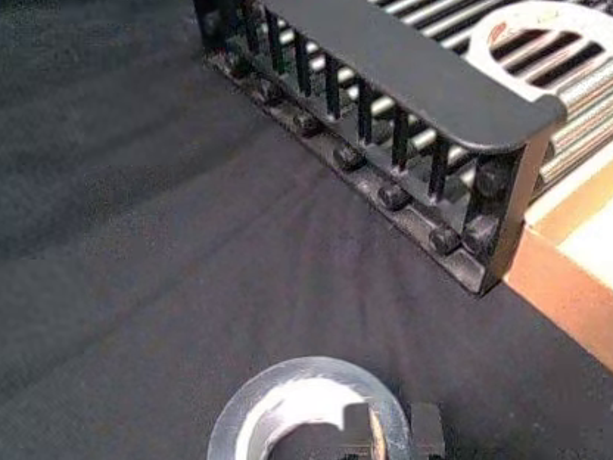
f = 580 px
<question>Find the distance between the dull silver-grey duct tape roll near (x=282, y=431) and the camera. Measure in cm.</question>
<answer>19.1</answer>
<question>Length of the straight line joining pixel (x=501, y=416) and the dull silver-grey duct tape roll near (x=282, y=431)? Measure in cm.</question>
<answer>7.6</answer>
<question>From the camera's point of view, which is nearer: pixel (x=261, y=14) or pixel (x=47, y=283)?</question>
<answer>pixel (x=47, y=283)</answer>
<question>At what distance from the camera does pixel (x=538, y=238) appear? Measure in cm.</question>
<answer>19.9</answer>
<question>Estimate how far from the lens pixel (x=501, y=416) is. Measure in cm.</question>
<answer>19.6</answer>
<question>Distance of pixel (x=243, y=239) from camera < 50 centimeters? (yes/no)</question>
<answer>yes</answer>
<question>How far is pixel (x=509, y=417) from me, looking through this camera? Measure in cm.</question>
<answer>19.5</answer>
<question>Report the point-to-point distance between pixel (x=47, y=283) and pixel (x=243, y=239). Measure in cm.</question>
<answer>8.2</answer>
